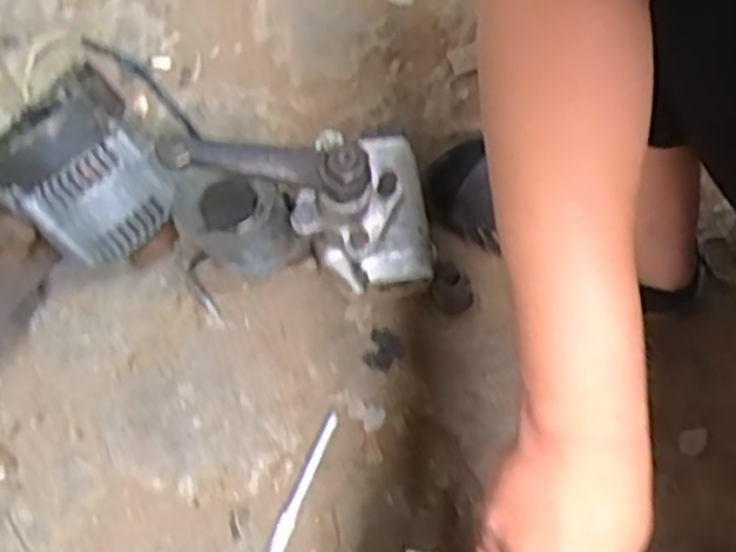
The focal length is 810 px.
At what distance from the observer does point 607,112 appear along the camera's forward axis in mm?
405

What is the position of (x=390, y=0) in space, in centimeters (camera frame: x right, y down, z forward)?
(2.5, -29.9, 89.2)

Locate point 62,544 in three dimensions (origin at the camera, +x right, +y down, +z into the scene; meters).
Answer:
(-0.276, 0.244, 0.755)

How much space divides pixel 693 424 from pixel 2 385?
649 millimetres

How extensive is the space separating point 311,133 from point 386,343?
247 millimetres

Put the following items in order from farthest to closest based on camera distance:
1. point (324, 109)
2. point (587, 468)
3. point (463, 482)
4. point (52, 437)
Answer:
point (324, 109) → point (52, 437) → point (463, 482) → point (587, 468)

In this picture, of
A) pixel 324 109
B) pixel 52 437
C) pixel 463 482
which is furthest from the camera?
pixel 324 109

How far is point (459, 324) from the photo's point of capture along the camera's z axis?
30.16 inches

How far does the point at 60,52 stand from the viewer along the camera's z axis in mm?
719

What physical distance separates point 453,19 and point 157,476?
0.55 m

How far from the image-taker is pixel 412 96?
33.78 inches

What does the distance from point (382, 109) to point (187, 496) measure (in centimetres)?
42.6

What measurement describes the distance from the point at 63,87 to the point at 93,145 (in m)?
0.05

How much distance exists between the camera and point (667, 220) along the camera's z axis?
2.096 ft

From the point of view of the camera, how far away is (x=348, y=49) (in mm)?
883

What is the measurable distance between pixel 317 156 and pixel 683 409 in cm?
39.2

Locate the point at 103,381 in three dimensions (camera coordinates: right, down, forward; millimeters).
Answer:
(-251, 100, 793)

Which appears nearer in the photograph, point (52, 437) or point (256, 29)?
point (52, 437)

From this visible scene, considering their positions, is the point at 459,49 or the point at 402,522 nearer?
the point at 402,522

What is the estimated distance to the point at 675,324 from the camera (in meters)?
0.72

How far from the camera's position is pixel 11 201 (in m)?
0.71

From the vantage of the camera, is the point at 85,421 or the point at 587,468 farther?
the point at 85,421

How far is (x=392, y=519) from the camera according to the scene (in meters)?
0.73
